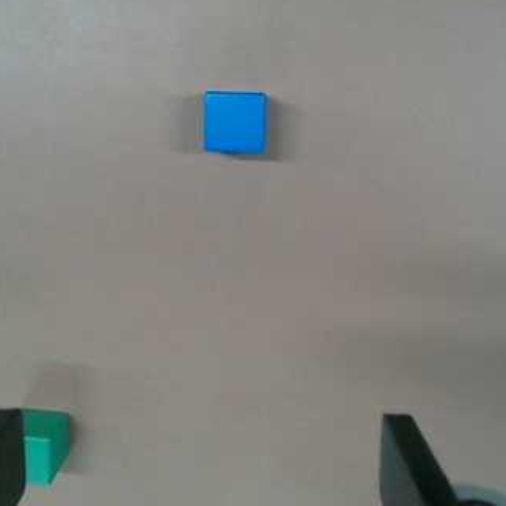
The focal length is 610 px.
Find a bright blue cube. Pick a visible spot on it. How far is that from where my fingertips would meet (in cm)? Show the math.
Where the fingertips would meet: at (209, 428), depth ≈ 16.4 cm
Bright blue cube: at (233, 113), depth ≈ 50.1 cm
Forward = object depth - fingertip depth = 50.1 - 16.4 = 33.7 cm
Right of the fingertips ≈ -0.2 cm
Down from the fingertips ≈ -13.6 cm
Distance = √(forward² + right² + down²) = √(33.7² + (-0.2)² + (-13.6)²) = 36.3 cm
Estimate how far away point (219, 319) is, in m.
0.582
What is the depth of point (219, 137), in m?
0.504
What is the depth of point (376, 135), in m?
0.545
